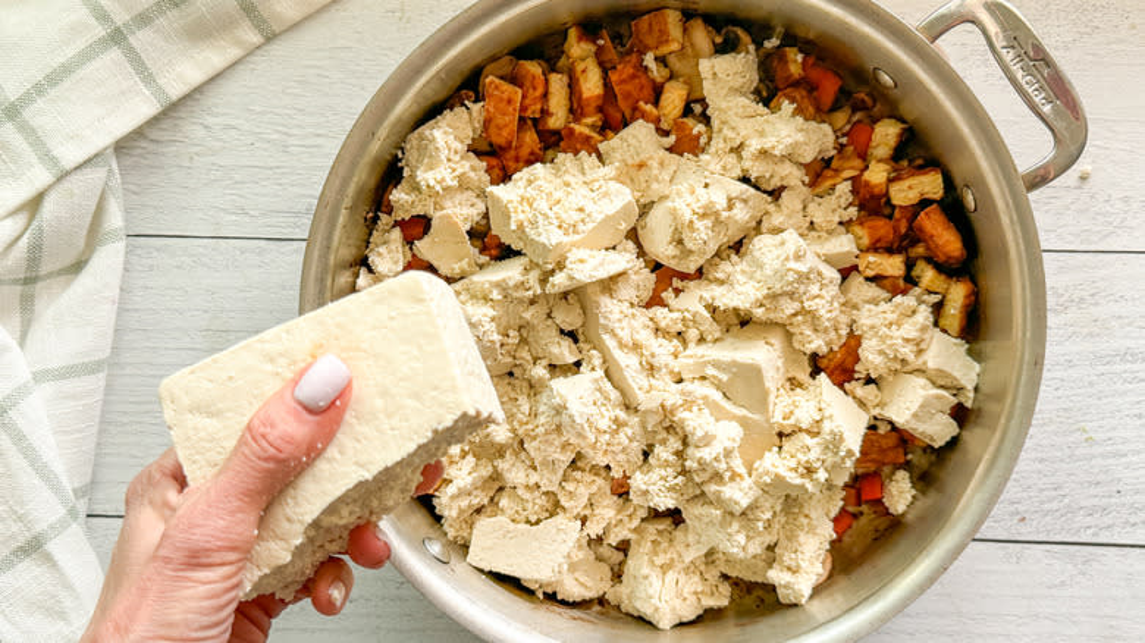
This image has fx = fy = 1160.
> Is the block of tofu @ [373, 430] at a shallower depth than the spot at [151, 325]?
yep
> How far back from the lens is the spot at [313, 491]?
I'd estimate 38.6 centimeters.
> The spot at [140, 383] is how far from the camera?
Approximately 54.7 centimeters.
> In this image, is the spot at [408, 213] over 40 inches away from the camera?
nope
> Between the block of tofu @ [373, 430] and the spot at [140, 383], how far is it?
Around 21.6 centimeters, point to point.
